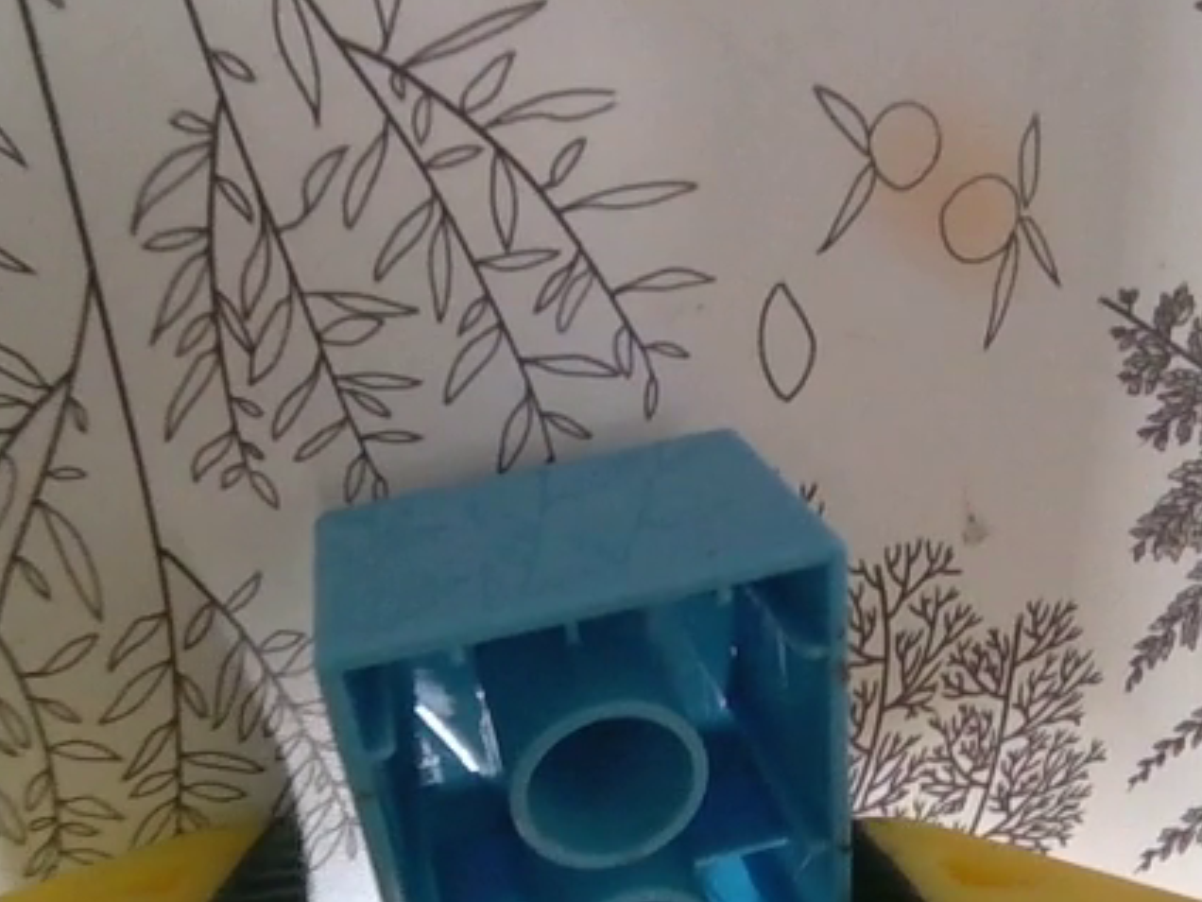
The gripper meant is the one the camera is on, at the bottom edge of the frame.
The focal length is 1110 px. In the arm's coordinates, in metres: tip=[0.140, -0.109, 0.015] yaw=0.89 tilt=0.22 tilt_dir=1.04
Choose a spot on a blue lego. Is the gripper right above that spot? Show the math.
Blue lego: at (582, 656)
Going straight down, the gripper lands at: (566, 871)
Error right in the image ≈ -0.001 m
Error up in the image ≈ 0.030 m
Image right, in the arm's axes = (cos(yaw), sin(yaw)) = (cos(0.89), sin(0.89)) = (0.629, 0.777)
Image up, in the arm's axes = (-sin(yaw), cos(yaw)) = (-0.777, 0.629)
Move = error right × image right + error up × image up = -0.001 × (0.629, 0.777) + 0.030 × (-0.777, 0.629) = (-0.024, 0.018) m
New position = tip + move = (0.140, -0.109) + (-0.024, 0.018) = (0.116, -0.091) m
Distance to move = √((-0.024)² + 0.018²) = 0.030 m
Lined up (within 0.02 m)? 0.030 ≥ 0.02, so no
